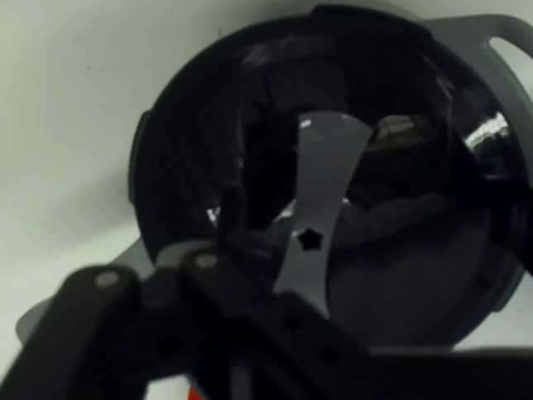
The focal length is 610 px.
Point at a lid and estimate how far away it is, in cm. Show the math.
Position in the image: (325, 137)
Edge pixels: (164, 90), (496, 226)
Size in the image = √((496 - 164)² + (226 - 90)²) = 359 px
Actual size ≈ 9.3 cm
Distance = focal length · actual size / size in the image = 610 · 9.3 / 359 = 15.8 cm
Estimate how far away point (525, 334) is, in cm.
26.3
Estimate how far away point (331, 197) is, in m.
0.157
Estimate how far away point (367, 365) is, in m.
0.085
